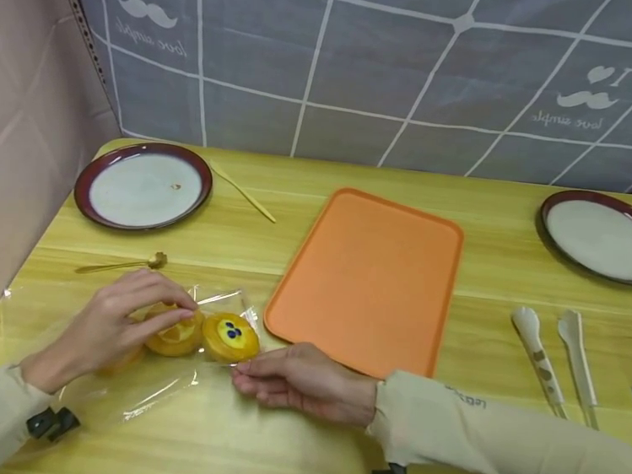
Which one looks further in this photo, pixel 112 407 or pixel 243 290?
pixel 243 290

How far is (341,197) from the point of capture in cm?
64.0

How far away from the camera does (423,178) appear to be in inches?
27.89

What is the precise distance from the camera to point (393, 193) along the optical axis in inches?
26.41

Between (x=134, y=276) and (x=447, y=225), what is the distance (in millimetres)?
462

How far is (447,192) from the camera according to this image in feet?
2.28

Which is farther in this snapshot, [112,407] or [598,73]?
[598,73]

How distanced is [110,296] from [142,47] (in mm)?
420

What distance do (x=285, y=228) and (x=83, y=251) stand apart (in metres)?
0.29

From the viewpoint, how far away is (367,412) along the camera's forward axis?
36.3cm

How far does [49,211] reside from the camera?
0.57m

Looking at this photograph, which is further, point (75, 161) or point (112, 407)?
point (75, 161)

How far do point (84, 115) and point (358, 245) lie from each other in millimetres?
593

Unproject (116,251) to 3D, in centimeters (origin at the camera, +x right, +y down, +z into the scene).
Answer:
(-28.3, 2.3, 54.3)

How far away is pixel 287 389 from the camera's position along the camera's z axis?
0.42 m

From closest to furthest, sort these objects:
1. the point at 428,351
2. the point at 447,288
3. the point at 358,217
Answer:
the point at 428,351 → the point at 447,288 → the point at 358,217

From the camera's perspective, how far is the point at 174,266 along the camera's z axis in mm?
542

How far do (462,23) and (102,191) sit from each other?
1.804 feet

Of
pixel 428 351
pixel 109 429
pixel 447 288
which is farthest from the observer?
pixel 447 288

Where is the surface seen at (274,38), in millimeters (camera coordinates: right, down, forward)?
(-52, -281, 484)

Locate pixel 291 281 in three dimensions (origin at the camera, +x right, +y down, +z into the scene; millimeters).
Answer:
(-34, 67, 537)

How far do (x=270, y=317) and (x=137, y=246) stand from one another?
227 millimetres

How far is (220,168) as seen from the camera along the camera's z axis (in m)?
0.66
